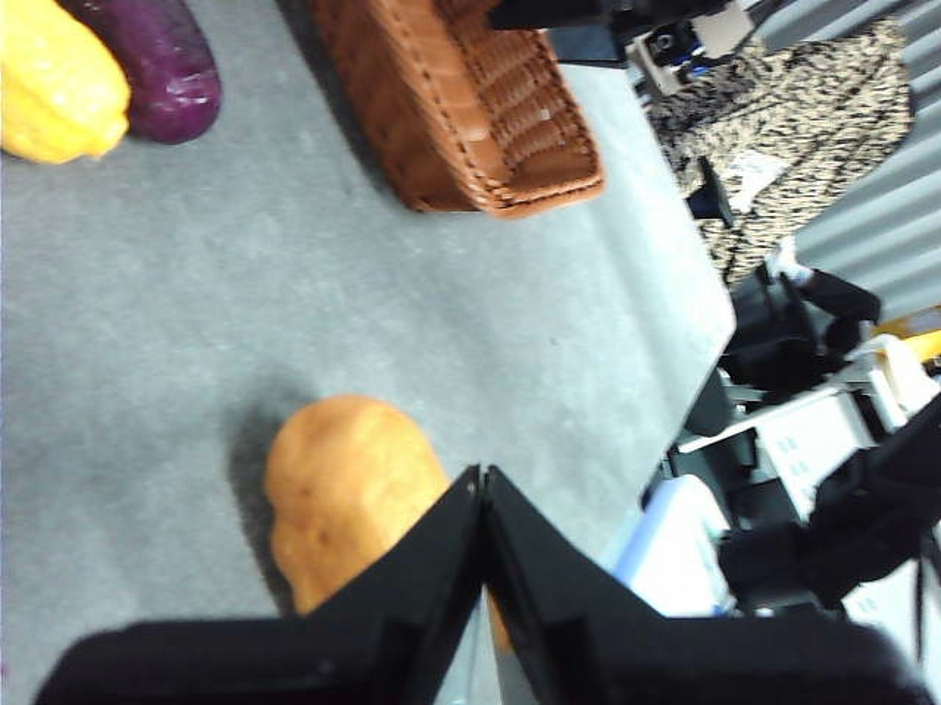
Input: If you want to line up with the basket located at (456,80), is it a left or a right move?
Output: Pretty sure it's left.
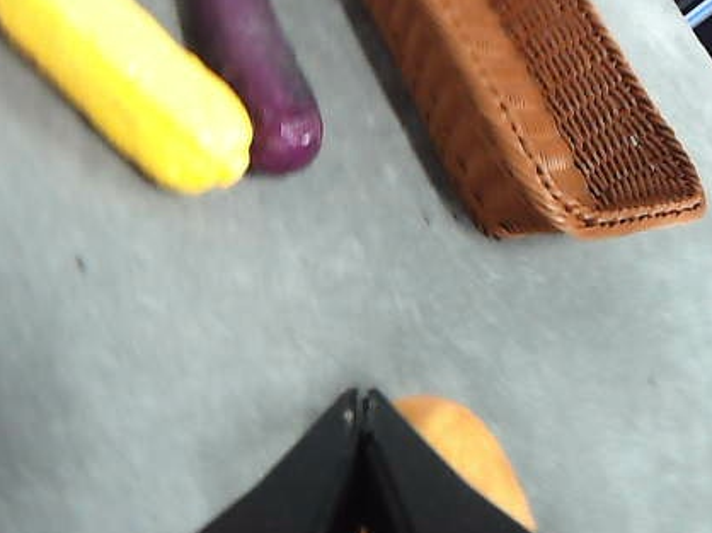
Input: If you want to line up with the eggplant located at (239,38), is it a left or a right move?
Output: Pretty sure it's left.
